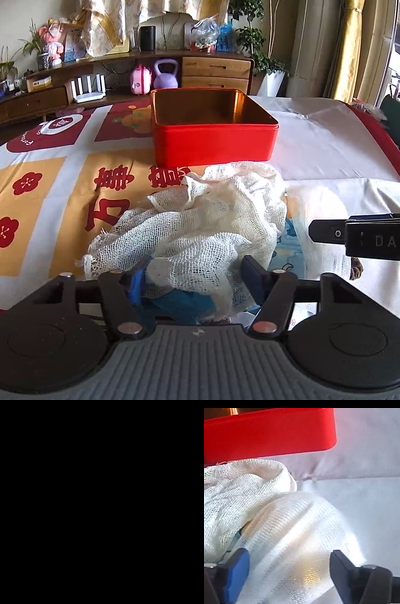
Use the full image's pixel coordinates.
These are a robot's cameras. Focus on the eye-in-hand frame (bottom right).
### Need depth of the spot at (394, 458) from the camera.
28.1 cm

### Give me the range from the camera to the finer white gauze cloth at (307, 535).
17.0 cm

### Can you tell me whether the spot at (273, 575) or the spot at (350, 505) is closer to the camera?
the spot at (273, 575)

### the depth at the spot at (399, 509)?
23.0 cm

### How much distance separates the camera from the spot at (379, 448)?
29.7 cm

